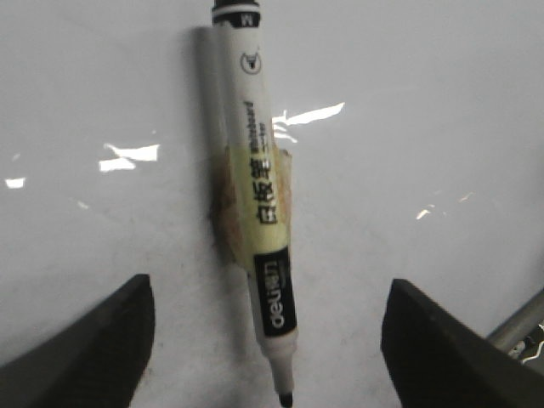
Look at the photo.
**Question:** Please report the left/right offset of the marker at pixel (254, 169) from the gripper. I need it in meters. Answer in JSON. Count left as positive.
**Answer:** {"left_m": 0.005}

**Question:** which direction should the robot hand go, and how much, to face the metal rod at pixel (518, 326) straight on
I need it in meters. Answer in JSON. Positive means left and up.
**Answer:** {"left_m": -0.161, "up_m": -0.108}

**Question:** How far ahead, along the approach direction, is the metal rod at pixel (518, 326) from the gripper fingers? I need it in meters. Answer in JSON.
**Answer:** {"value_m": 0.124}

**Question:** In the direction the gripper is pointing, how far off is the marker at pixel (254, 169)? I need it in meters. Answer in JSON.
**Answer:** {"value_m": 0.020}

